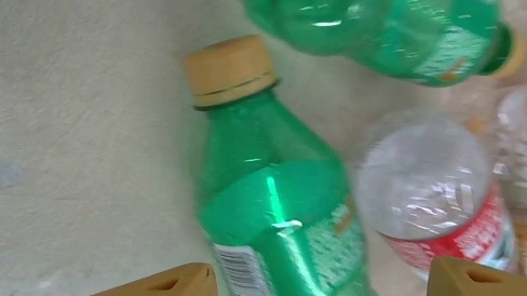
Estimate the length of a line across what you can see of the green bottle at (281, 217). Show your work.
Actual span ≈ 5.3 cm
Edge pixels: (209, 239), (350, 197)
Apparent span = √((350 − 209)² + (239 − 197)²) = 147 px
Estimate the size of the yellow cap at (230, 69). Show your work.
Actual span ≈ 2.8 cm
Edge pixels: (189, 83), (269, 57)
Apparent span = √((269 − 189)² + (83 − 57)²) = 84 px
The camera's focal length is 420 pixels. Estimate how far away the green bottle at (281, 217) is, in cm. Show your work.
Depth = focal length × actual span ÷ apparent span = 420 × 5.3 ÷ 147 = 15.1 cm
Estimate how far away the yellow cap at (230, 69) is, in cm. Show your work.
Depth = focal length × actual span ÷ apparent span = 420 × 2.8 ÷ 84 = 14.0 cm
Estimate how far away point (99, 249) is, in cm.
16.2
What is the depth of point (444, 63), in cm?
18.7
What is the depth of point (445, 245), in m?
0.180
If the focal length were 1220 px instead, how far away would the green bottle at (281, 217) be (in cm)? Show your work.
Depth = focal length × actual span ÷ apparent span = 1220 × 5.3 ÷ 147 = 44.0 cm
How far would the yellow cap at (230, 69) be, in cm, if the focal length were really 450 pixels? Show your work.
Depth = focal length × actual span ÷ apparent span = 450 × 2.8 ÷ 84 = 15.0 cm
